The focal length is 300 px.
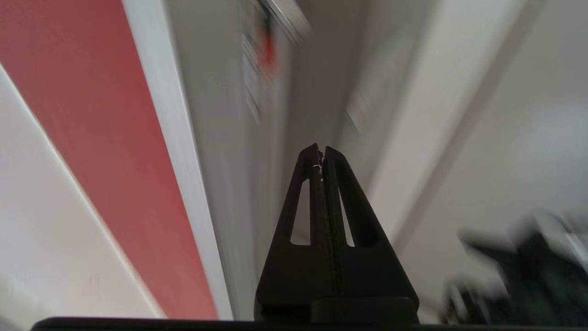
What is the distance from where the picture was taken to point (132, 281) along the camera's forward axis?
0.441 meters

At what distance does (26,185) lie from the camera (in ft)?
0.911

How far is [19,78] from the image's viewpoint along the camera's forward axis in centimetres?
24.1

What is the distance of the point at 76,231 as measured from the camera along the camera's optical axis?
33.6 centimetres

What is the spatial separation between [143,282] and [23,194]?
23.9 cm

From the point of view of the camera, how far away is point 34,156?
0.275 m

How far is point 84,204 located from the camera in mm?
333

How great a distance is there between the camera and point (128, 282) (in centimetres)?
43.5

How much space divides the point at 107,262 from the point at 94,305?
0.065m

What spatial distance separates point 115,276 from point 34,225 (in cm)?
14.8

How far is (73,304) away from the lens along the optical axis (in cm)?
37.1

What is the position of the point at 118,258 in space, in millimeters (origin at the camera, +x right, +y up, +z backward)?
(-236, -125, -402)

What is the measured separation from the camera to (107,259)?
1.271 feet

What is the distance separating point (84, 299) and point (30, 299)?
61 mm

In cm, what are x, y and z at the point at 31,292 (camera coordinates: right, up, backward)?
(-28.6, -13.9, -32.6)

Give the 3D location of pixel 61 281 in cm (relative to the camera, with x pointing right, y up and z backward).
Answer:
(-26.9, -13.5, -34.6)
